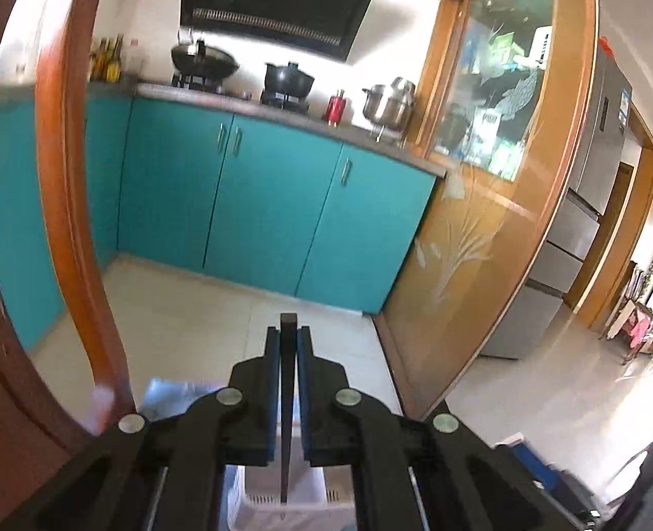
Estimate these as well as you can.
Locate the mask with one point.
Not in the image
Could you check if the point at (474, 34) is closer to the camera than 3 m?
Yes
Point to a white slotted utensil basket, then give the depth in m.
(287, 512), 0.18 m
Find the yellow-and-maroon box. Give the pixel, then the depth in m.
Not found
